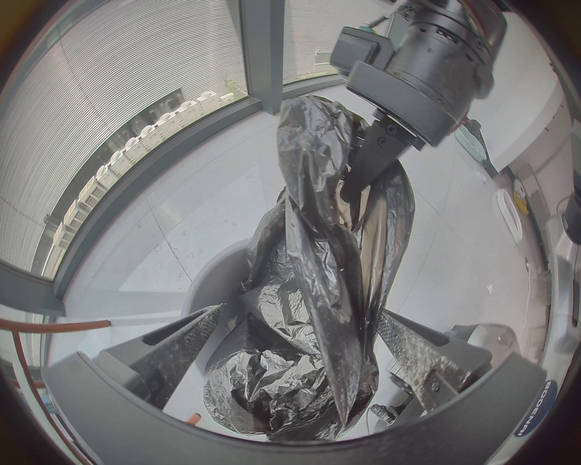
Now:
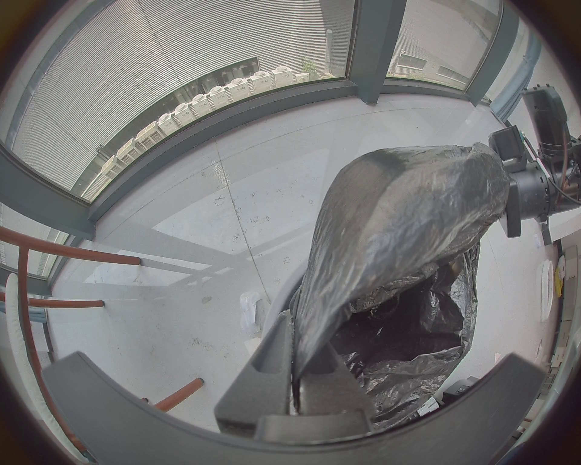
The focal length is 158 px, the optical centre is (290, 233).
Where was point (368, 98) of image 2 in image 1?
[272, 109]
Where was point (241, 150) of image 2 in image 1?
[166, 194]
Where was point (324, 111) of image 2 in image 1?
[234, 134]
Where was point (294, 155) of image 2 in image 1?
[212, 185]
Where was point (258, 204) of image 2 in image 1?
[190, 240]
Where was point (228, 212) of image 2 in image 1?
[167, 255]
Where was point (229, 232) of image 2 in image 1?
[172, 273]
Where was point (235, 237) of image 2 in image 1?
[179, 276]
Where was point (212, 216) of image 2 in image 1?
[155, 263]
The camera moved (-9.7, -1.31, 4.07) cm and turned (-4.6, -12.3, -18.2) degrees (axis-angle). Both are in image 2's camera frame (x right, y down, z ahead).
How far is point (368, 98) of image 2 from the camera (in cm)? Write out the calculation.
Same point in image 1: (272, 109)
Lens distortion: too large to triangulate
Depth ≈ 49.1 cm
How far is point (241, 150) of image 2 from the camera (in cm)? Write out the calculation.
Same point in image 1: (166, 194)
Lens distortion: too large to triangulate
Depth ≈ 47.3 cm
